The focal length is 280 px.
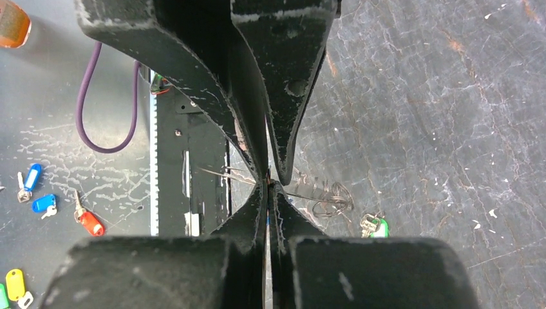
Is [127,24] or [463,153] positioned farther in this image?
[463,153]

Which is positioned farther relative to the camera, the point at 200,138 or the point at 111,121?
the point at 111,121

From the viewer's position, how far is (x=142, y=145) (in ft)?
1.47

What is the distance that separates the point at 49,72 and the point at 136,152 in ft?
0.76

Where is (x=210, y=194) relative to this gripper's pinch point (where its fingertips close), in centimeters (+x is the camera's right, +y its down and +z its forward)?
(-9.0, 4.3, 27.1)

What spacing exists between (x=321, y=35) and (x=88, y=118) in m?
0.52

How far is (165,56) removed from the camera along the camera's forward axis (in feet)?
0.25

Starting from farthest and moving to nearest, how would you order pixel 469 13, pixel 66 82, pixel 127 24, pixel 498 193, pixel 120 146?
1. pixel 66 82
2. pixel 120 146
3. pixel 469 13
4. pixel 498 193
5. pixel 127 24

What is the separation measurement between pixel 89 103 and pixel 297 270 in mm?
548

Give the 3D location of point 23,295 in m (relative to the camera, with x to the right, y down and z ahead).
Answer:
(-0.407, 0.229, 0.454)

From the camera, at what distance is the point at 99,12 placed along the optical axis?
0.199ft

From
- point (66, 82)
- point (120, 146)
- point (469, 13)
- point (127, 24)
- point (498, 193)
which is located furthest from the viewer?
point (66, 82)

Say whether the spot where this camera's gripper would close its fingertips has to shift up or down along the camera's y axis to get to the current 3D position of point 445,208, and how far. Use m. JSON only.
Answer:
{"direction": "down", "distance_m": 0.054}

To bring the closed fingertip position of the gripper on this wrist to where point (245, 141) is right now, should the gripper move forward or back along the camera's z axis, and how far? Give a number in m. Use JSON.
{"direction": "back", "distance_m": 0.023}

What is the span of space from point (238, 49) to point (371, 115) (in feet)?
1.08

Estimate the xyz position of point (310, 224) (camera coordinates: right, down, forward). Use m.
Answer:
(0.012, 0.022, 0.089)

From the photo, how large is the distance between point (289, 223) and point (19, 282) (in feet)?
1.94

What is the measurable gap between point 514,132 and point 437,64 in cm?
13.2

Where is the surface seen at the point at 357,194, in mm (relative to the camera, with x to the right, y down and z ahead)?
(119, 54, 387)

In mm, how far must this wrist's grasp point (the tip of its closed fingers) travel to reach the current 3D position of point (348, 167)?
266

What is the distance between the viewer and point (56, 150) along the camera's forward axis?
0.47 metres

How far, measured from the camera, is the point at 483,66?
1.228 ft

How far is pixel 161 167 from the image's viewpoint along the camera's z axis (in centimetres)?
43.7

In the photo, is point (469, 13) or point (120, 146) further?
point (120, 146)

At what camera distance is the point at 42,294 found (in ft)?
1.48

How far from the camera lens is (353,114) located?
1.306 ft

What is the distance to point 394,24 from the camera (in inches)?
15.73
